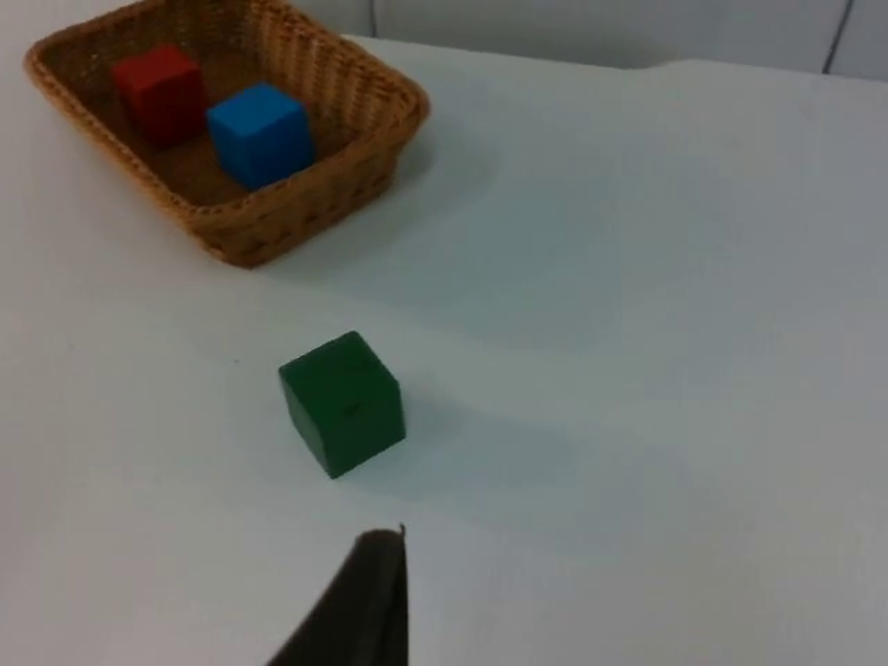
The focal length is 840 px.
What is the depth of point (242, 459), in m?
0.472
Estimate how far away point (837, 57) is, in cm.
68.4
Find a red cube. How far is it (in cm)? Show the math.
Pixel: (161, 90)
Endpoints: (126, 111), (203, 81)
Size in pixels = √((203 - 126)² + (111 - 81)²) = 83 px
Real size ≈ 6.2 cm
Distance from the camera = focal length × real size / size in pixels = 840 × 6.2 / 83 = 62.7 cm
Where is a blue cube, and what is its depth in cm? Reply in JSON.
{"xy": [260, 132], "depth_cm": 56.9}
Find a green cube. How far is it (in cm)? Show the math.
Pixel: (343, 396)
Endpoints: (315, 349), (375, 454)
Size in pixels = √((375 - 315)² + (454 - 349)²) = 121 px
Real size ≈ 6.6 cm
Distance from the camera = focal length × real size / size in pixels = 840 × 6.6 / 121 = 45.8 cm
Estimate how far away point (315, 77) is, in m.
0.661
